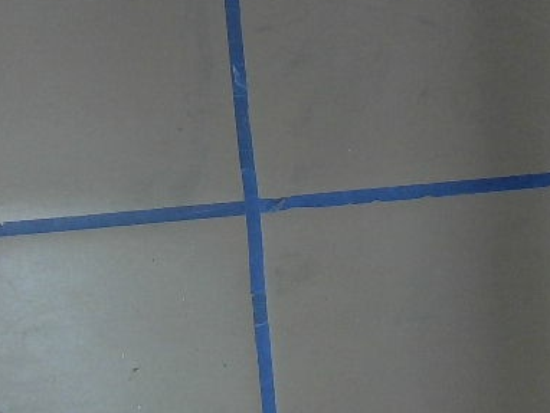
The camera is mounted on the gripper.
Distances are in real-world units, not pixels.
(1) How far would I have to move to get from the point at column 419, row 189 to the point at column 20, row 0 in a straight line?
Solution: 12 in.
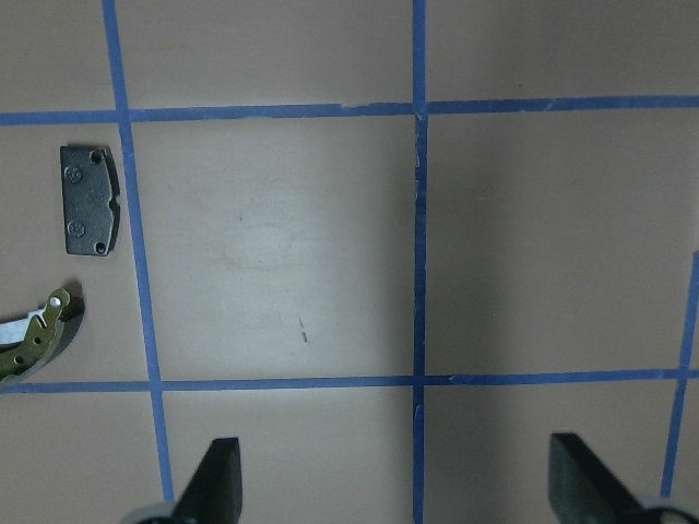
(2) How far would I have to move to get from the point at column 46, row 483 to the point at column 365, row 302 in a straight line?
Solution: 14 in.
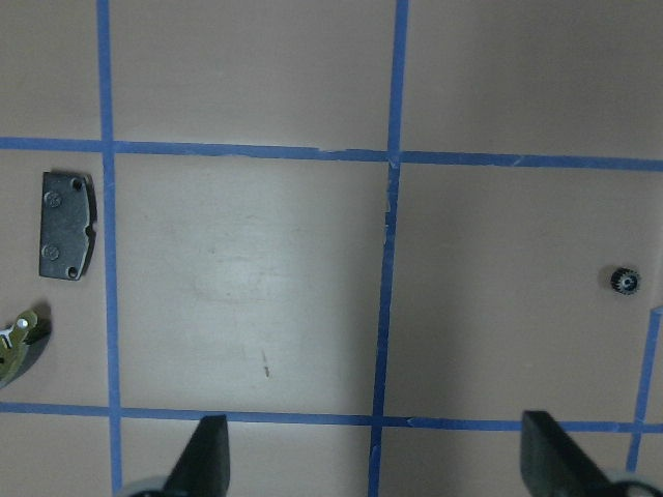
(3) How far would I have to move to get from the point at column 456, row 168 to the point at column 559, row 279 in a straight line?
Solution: 5 in.
